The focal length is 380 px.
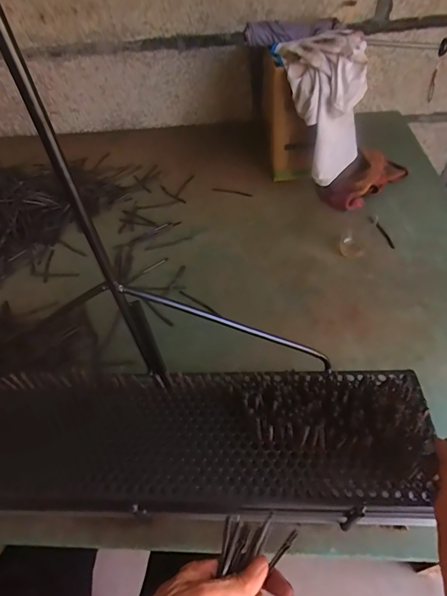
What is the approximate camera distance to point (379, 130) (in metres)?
0.867

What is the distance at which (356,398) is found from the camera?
388 millimetres

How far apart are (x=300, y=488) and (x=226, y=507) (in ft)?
0.241

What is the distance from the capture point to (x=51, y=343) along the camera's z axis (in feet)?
2.002

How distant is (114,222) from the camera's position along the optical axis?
2.590 ft

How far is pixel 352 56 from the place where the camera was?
0.606 m

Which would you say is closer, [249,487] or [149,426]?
[249,487]

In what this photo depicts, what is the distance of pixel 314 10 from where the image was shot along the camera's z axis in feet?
2.745

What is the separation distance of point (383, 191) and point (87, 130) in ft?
2.602

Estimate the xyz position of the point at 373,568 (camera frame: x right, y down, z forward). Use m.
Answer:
(0.334, 0.604, 0.839)

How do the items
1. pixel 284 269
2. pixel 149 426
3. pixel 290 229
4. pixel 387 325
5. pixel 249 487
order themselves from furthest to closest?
pixel 290 229 > pixel 284 269 > pixel 387 325 > pixel 149 426 > pixel 249 487

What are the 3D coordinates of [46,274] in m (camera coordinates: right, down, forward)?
(-0.335, -0.044, 0.711)

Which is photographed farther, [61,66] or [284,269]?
[61,66]

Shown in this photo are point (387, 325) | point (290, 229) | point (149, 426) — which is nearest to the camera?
point (149, 426)

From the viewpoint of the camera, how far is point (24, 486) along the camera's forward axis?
0.385 meters

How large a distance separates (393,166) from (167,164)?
1.639ft

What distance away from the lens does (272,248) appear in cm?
70.1

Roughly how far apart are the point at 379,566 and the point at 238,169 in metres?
0.952

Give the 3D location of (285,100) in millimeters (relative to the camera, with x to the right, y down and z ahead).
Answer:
(117, -376, 714)

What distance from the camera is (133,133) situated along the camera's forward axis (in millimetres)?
998

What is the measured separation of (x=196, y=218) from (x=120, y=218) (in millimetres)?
161

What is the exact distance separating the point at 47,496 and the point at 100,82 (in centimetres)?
96.1
